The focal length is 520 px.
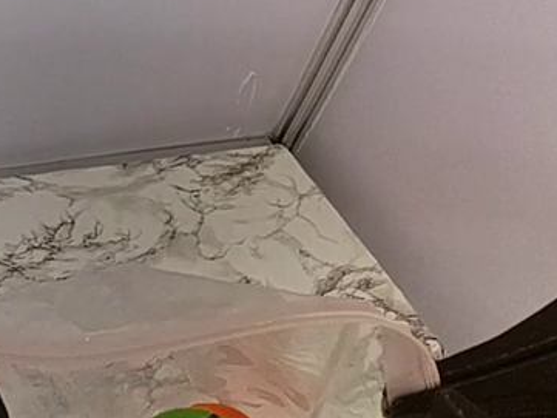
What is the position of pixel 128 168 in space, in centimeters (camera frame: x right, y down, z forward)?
(-16.1, -4.2, 54.5)

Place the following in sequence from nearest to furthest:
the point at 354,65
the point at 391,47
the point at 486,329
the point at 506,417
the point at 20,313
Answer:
the point at 506,417
the point at 20,313
the point at 486,329
the point at 391,47
the point at 354,65

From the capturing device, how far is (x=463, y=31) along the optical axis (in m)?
0.524

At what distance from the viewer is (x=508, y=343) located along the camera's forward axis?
0.131 metres

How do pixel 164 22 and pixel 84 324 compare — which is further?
pixel 164 22

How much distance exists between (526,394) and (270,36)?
524 mm

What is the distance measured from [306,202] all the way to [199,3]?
0.881 ft

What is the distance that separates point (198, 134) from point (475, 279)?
372 millimetres

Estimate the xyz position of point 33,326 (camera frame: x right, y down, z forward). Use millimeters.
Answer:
(-191, 97, 374)

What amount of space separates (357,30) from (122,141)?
1.033 feet

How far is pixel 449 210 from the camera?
22.71 inches

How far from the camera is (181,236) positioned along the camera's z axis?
20.15 inches

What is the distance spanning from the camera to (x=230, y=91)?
0.606 metres

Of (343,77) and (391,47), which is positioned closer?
(391,47)

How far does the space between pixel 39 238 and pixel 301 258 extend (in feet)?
0.891

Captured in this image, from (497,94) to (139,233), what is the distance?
15.47 inches

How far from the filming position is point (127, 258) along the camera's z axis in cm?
46.4

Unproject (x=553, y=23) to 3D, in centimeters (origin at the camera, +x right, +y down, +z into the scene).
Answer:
(27.7, -17.3, 44.7)

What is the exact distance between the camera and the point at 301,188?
2.128 ft

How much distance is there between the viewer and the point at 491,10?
492 millimetres

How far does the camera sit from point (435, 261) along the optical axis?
0.598 m

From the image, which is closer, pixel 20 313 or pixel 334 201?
pixel 20 313

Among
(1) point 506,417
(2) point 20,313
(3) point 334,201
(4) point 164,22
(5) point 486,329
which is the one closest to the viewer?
(1) point 506,417
